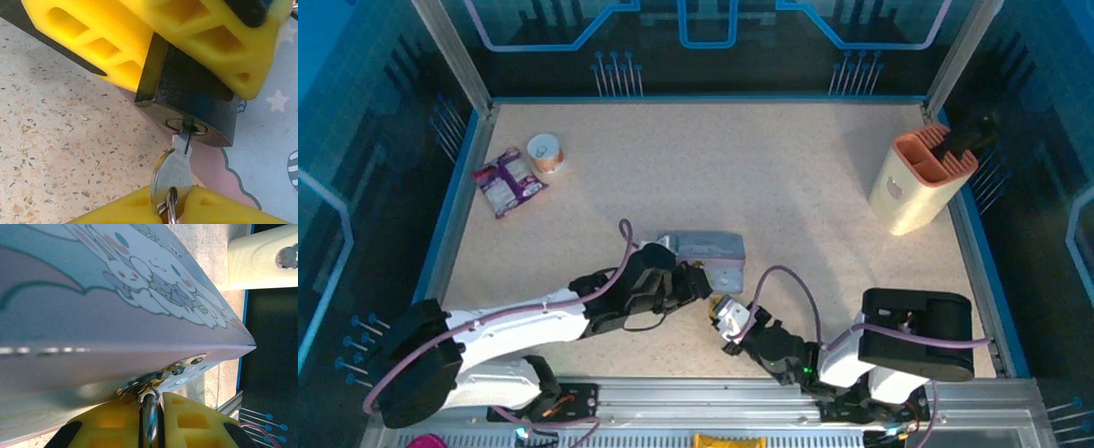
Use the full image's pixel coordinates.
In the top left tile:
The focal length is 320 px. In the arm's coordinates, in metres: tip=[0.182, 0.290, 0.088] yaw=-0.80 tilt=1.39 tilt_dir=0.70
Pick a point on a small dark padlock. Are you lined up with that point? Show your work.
Small dark padlock: pixel (185, 99)
Where the gripper would land if lowered vertically: (174, 202)
Offset right in the image ≈ -0.008 m, after correcting for the viewing angle (in raw pixels, the point is right of the landing spot)
Offset up in the image ≈ 0.006 m
Image right, in the arm's axes = (cos(yaw), sin(yaw)) = (cos(-0.80), sin(-0.80)) = (0.697, -0.717)
Image up, in the arm's axes = (-sin(yaw), cos(yaw)) = (0.717, 0.697)
Move = offset right × image right + offset up × image up = -0.008 × (0.697, -0.717) + 0.006 × (0.717, 0.697) = (-0.001, 0.010) m
Target = tip + move = (0.182, 0.290) + (-0.001, 0.010) = (0.181, 0.300) m
Length of the move = √((-0.001)² + 0.010²) = 0.010 m
Lined up (within 0.02 m)? 0.010 < 0.02, so yes
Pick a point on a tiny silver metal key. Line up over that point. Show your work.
Tiny silver metal key: pixel (174, 166)
Where the gripper would land if lowered vertically: (174, 202)
Offset right in the image ≈ -0.005 m
Offset up in the image ≈ 0.001 m
Image right, in the arm's axes = (cos(yaw), sin(yaw)) = (cos(-0.80), sin(-0.80)) = (0.697, -0.717)
Image up, in the arm's axes = (-sin(yaw), cos(yaw)) = (0.717, 0.697)
Move = offset right × image right + offset up × image up = -0.005 × (0.697, -0.717) + 0.001 × (0.717, 0.697) = (-0.003, 0.004) m
Target = tip + move = (0.182, 0.290) + (-0.003, 0.004) = (0.179, 0.294) m
Length of the move = √((-0.003)² + 0.004²) = 0.005 m
Lined up already (within 0.02 m)? 0.005 < 0.02, so yes
